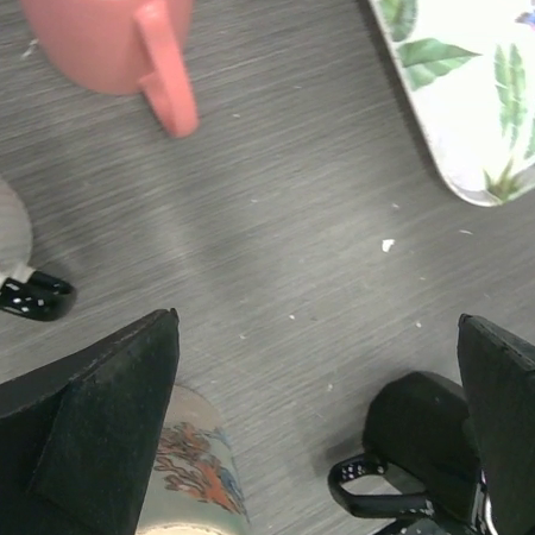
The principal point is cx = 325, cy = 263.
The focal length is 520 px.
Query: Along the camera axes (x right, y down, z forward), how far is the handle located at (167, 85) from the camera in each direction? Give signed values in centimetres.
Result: -7.3, -8.2, 23.5
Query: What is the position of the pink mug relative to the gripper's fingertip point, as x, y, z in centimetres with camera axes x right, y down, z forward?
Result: -8.6, -11.6, 5.7
